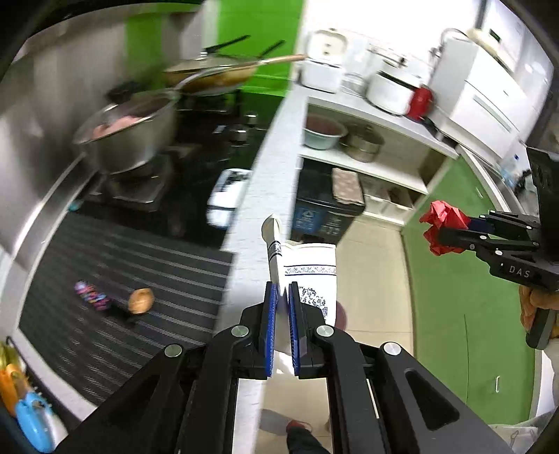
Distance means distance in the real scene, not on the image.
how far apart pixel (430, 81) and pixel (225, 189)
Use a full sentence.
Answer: The actual distance between pixel (430, 81) and pixel (225, 189) is close to 1.320 m.
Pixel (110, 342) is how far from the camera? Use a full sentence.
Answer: Pixel (110, 342) sits 0.204 m from the camera.
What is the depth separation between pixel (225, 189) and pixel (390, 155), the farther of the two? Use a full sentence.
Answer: The camera's distance to pixel (390, 155) is greater than its distance to pixel (225, 189) by 0.915 m.
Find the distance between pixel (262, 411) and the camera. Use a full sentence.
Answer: The camera sees pixel (262, 411) at a depth of 0.735 m.
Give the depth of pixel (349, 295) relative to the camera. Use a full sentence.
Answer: The estimated depth of pixel (349, 295) from the camera is 1.139 m.
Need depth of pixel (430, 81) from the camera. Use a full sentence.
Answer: Pixel (430, 81) is at a depth of 0.766 m.
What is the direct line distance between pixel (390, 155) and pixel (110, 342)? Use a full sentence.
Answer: The distance of pixel (390, 155) from pixel (110, 342) is about 1.654 m.
